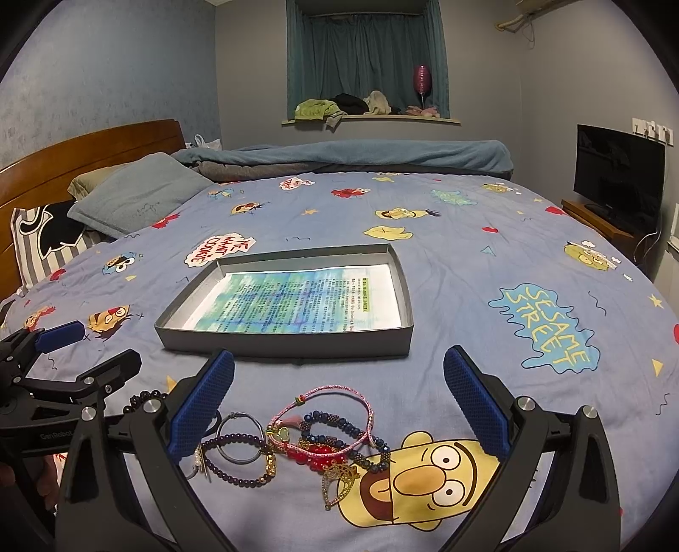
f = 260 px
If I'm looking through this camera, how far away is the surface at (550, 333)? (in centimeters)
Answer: 22.7 centimeters
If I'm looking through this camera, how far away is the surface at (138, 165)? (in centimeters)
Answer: 90.2 centimeters
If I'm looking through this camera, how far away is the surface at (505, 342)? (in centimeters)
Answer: 23.4 centimeters
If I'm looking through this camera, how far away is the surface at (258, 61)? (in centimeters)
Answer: 173.0 centimeters
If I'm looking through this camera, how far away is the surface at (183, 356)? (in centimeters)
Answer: 25.9 centimeters
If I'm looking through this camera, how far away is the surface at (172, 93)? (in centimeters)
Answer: 131.9 centimeters
